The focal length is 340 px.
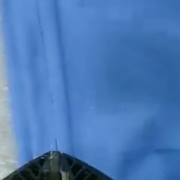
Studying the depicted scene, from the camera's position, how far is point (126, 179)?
16.8 centimetres

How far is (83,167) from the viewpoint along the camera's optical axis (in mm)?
111

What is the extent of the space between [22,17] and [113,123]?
62mm

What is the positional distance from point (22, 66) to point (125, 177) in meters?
0.07

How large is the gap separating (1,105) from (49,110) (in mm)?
23

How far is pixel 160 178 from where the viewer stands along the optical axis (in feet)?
0.56

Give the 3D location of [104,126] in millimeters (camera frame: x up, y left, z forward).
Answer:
(-17, -7, 158)

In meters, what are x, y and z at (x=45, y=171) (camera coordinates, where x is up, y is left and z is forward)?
(-0.027, 0.015, 0.112)

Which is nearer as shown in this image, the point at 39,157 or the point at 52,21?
the point at 39,157

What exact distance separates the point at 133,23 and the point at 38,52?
0.140 feet

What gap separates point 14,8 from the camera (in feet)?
0.46

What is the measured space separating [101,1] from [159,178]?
0.09 metres

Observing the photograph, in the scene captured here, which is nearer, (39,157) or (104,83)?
(39,157)

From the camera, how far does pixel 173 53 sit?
0.15 meters

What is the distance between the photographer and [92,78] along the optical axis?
15.0 cm

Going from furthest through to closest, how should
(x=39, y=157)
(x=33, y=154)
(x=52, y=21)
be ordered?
1. (x=33, y=154)
2. (x=52, y=21)
3. (x=39, y=157)

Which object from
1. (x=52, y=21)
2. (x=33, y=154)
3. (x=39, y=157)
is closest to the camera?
(x=39, y=157)

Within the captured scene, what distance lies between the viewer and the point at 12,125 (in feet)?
0.53

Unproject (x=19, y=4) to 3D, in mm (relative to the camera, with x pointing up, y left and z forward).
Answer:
(35, 29, 140)

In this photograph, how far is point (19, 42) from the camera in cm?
14.6

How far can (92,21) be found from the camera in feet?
0.47

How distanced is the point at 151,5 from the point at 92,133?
6.3cm

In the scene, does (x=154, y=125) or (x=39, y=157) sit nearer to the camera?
(x=39, y=157)
